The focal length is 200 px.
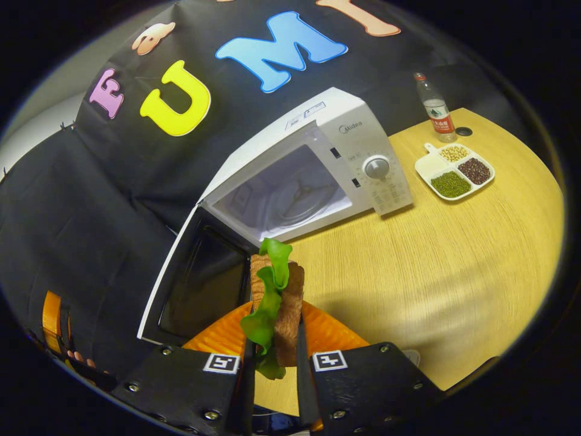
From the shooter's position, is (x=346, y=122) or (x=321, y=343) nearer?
(x=321, y=343)

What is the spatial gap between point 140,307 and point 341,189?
3.975ft

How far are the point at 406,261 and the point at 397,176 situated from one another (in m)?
0.156

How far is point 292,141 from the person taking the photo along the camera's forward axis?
0.916ft

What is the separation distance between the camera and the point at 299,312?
10.9cm

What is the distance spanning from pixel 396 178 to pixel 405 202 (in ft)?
0.225

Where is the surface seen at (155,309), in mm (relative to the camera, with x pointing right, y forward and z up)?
(-190, 199, -150)

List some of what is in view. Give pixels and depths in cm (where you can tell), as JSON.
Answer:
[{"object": "lettuce sandwich", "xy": [273, 303], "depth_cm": 10.4}, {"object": "bean tray", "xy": [454, 171]}, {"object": "open microwave", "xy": [307, 175]}]

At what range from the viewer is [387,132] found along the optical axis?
52.7cm

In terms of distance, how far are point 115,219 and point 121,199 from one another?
0.590ft

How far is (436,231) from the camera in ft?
0.858

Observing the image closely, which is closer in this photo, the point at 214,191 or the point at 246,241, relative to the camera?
the point at 214,191

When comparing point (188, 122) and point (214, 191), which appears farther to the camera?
point (188, 122)

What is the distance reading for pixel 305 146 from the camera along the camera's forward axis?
28.6 centimetres

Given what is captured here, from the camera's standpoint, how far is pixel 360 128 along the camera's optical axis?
0.226 meters

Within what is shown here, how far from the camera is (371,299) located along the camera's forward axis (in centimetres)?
25.9

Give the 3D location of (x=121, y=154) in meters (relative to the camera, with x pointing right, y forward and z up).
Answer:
(-0.813, 0.627, 0.363)

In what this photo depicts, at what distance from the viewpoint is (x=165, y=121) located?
21.40 inches
